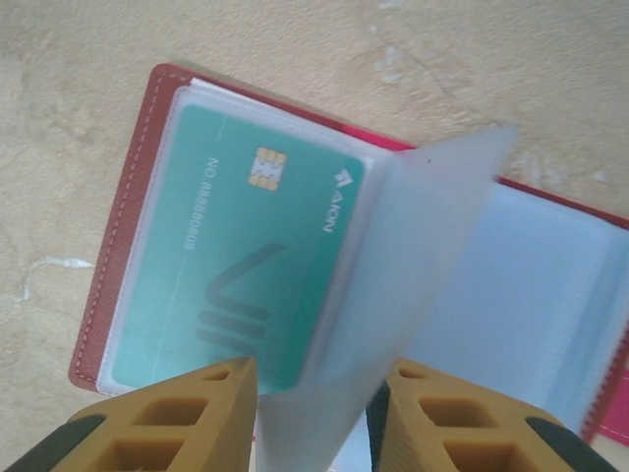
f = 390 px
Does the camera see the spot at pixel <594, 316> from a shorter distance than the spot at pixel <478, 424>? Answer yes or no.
No
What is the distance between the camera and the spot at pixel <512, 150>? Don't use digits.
Eleven centimetres
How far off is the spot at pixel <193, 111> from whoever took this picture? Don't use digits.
Eleven centimetres
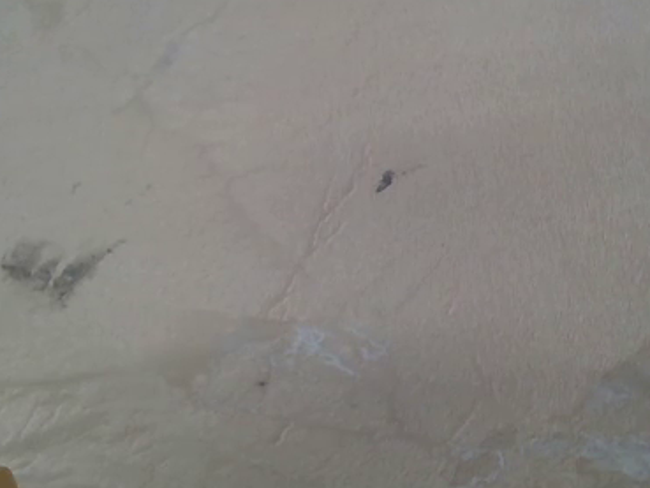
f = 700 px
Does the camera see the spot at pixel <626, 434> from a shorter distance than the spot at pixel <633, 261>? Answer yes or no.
Yes
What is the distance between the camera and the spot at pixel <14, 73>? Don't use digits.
Twenty-six centimetres
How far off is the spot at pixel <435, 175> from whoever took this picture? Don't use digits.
Twenty centimetres
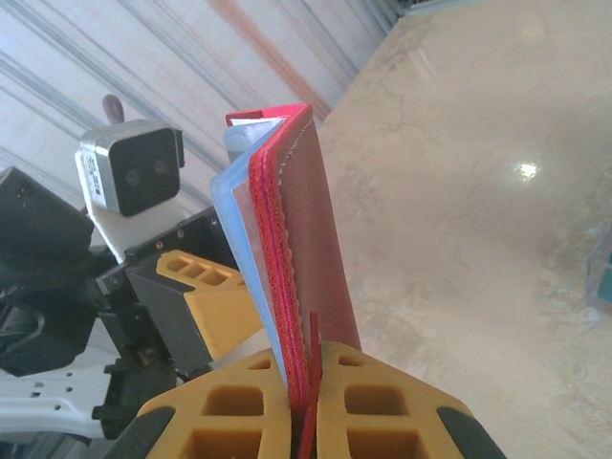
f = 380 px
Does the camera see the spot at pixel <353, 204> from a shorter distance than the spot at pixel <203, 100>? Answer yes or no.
Yes
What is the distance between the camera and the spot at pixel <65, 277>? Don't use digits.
Twenty-four centimetres
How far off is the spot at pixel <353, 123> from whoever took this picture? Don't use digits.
Sixty-six centimetres
